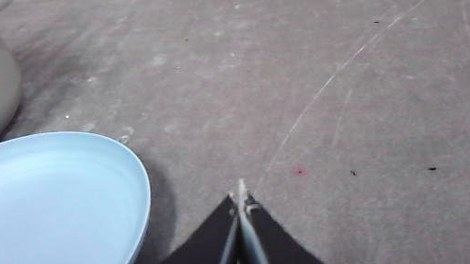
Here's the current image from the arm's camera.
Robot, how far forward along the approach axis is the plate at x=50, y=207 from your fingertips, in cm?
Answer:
13.7 cm.
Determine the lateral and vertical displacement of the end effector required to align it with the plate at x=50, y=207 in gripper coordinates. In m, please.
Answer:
0.133 m to the left, 0.089 m down.
